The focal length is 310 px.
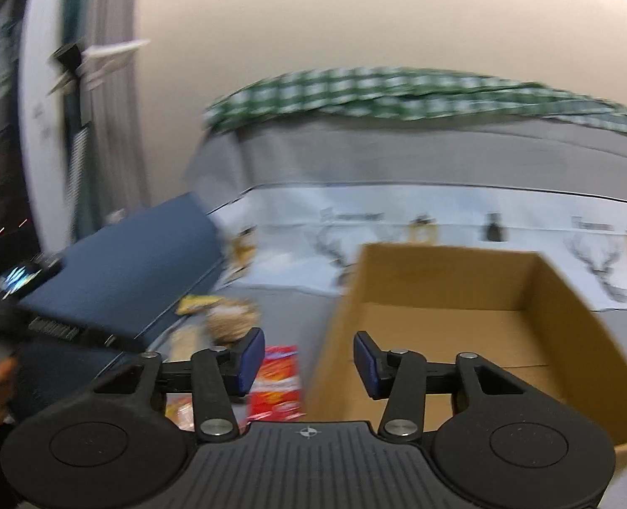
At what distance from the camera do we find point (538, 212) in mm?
572

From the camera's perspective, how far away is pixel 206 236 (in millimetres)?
601

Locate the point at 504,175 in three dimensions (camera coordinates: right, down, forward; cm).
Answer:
(42.8, -18.0, 59.3)

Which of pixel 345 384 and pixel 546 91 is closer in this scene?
pixel 345 384

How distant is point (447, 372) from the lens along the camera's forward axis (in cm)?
8.9

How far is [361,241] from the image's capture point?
680mm

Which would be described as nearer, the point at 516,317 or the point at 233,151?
the point at 516,317

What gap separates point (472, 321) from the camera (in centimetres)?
41.3

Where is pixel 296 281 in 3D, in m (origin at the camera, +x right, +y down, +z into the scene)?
(-0.033, 0.052, 0.604)

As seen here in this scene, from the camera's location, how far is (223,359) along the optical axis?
0.10 metres

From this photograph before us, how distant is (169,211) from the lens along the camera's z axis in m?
0.57

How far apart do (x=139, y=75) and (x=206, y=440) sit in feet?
3.99

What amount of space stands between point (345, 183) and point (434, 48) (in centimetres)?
47.2

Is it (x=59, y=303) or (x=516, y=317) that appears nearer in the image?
(x=59, y=303)

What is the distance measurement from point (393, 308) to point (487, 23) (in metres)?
0.82

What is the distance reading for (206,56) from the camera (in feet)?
2.61

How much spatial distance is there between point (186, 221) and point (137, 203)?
21.44 inches

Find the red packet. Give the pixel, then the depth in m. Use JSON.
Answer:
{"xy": [277, 380], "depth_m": 0.361}
